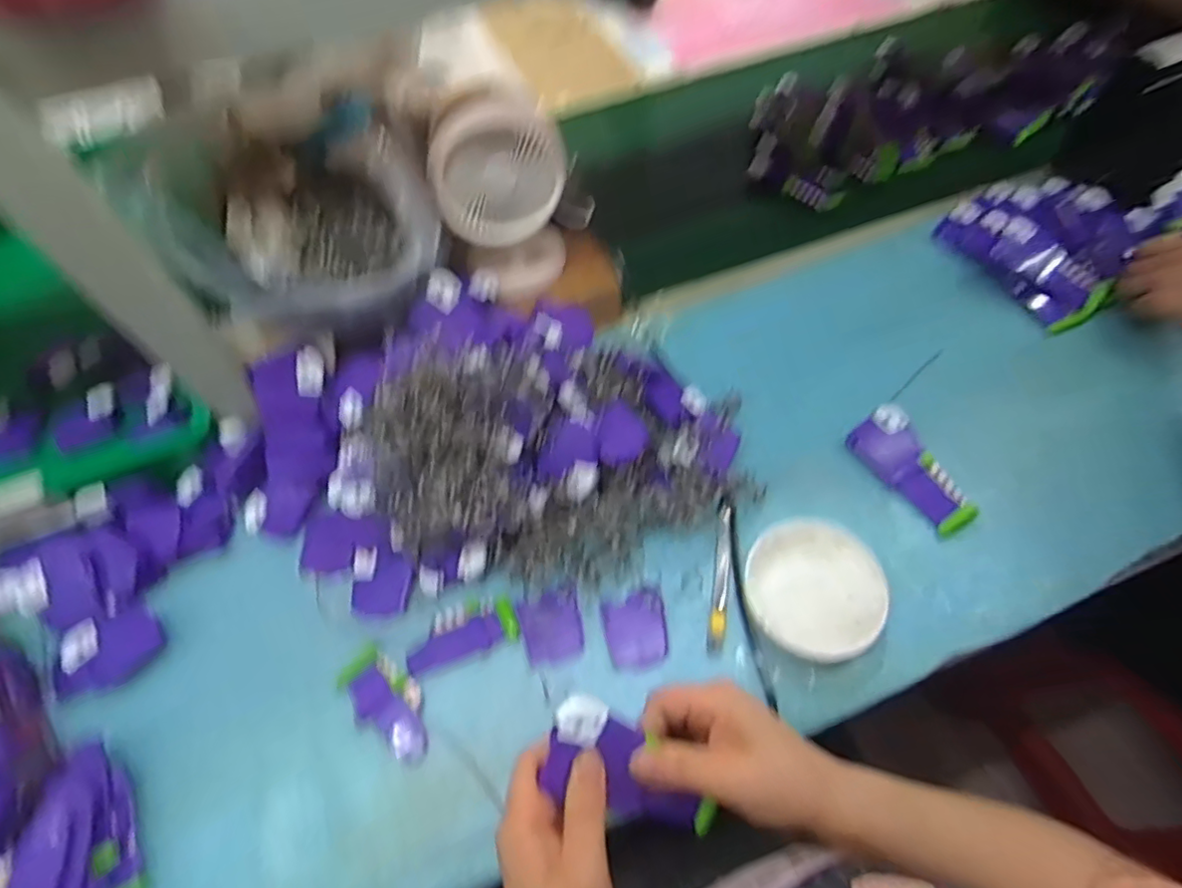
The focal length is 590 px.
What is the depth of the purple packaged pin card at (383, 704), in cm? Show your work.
Edge pixels: (342, 669), (428, 748)
Physical size across the view ~ 9.0 cm
Size in the image = sqrt((428 - 342)**2 + (748 - 669)**2) = 117 px
Distance from the camera = focal length * physical size / size in the image = 590 * 9.0 / 117 = 45.4 cm
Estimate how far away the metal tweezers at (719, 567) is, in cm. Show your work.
Edge pixels: (727, 499), (713, 653)
Physical size across the view ~ 12.8 cm
Size in the image = sqrt((727 - 713)**2 + (653 - 499)**2) = 155 px
Distance from the camera = focal length * physical size / size in the image = 590 * 12.8 / 155 = 48.7 cm
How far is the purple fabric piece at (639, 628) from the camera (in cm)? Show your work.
Edge pixels: (638, 588), (638, 671)
Physical size across the view ~ 6.7 cm
Size in the image = 671 - 588 = 83 px
Distance from the camera = focal length * physical size / size in the image = 590 * 6.7 / 83 = 47.6 cm
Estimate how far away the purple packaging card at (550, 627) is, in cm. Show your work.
Edge pixels: (544, 592), (560, 664)
Physical size across the view ~ 5.9 cm
Size in the image = sqrt((560 - 544)**2 + (664 - 592)**2) = 74 px
Distance from the camera = focal length * physical size / size in the image = 590 * 5.9 / 74 = 47.0 cm
